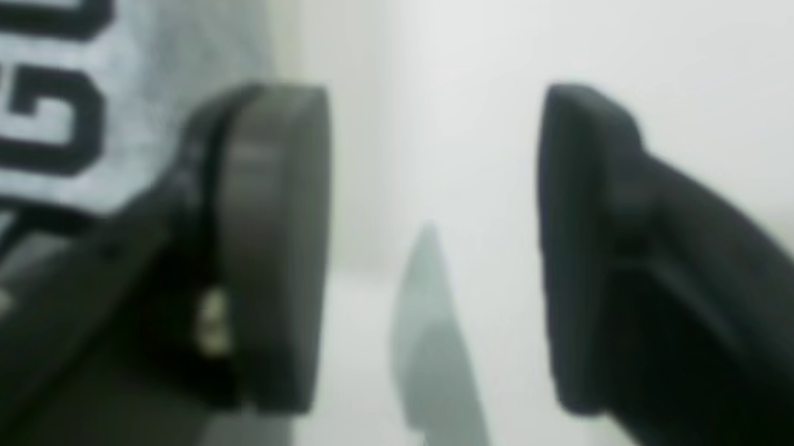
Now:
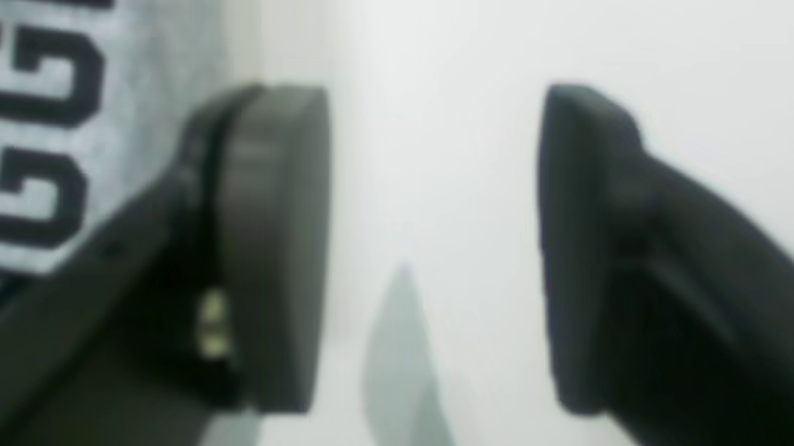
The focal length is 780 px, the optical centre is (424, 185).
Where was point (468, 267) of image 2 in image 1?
[498, 224]
